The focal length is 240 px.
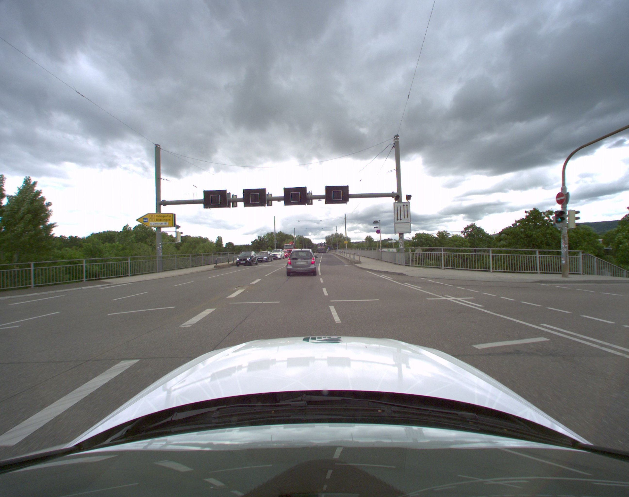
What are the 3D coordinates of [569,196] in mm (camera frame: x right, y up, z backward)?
(11841, 2339, -11116)

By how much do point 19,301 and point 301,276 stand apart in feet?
38.2

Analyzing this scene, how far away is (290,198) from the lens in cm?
1822

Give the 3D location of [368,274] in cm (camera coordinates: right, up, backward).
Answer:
(294, -160, -1392)

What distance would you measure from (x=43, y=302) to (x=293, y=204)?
46.8 ft

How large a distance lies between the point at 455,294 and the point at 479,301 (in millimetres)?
1116

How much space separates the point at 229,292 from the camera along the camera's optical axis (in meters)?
9.08

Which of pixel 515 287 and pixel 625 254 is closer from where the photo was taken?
pixel 515 287

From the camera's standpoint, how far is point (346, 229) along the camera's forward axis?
65.2m

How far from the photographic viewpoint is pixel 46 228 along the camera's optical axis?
45.4ft

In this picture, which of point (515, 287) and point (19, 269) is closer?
point (515, 287)

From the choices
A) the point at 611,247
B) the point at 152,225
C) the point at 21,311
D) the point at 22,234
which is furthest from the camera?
the point at 611,247

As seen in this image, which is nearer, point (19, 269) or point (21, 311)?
point (21, 311)

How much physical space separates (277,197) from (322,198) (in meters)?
3.51

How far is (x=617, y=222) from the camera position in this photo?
21.8 metres

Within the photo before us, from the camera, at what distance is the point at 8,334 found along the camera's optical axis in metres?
4.94

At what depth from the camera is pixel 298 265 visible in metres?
13.0

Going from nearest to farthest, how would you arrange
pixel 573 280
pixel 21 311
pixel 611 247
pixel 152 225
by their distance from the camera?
pixel 21 311 < pixel 573 280 < pixel 152 225 < pixel 611 247

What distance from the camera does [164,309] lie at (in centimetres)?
669

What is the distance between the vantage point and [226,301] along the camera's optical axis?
7420 mm

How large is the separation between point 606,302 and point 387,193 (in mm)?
13518

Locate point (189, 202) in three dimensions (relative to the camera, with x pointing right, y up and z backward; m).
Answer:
(-10.37, 3.50, -18.82)

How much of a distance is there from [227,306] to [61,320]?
3.89 m
